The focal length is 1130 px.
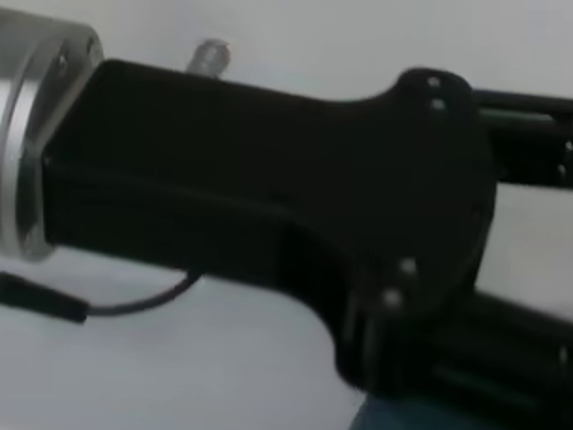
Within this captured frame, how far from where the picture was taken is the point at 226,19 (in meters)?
0.471

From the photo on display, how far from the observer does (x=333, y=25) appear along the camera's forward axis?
1.520 ft

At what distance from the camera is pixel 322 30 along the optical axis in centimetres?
46.1

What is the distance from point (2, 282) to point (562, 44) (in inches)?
9.05

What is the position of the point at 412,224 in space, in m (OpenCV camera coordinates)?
(0.027, 0.002, 0.244)

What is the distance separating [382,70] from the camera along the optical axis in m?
0.443

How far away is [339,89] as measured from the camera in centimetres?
43.8

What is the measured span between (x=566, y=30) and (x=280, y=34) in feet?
0.376

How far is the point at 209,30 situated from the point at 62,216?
8.55 inches

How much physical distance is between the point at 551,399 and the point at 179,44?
26.6cm

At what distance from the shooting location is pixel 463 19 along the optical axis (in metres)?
0.458

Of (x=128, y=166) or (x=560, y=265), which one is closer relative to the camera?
(x=128, y=166)

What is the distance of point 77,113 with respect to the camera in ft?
0.884

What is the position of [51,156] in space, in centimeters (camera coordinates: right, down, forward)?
(-5.4, -1.3, 26.0)

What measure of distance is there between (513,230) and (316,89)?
3.95 inches

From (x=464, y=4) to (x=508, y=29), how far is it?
2.3 cm

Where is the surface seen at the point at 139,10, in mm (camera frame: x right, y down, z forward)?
(-62, -87, 481)

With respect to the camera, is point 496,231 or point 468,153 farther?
point 496,231

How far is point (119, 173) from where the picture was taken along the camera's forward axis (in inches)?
10.11

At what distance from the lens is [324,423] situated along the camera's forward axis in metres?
0.347

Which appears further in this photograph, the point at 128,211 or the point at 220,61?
the point at 220,61
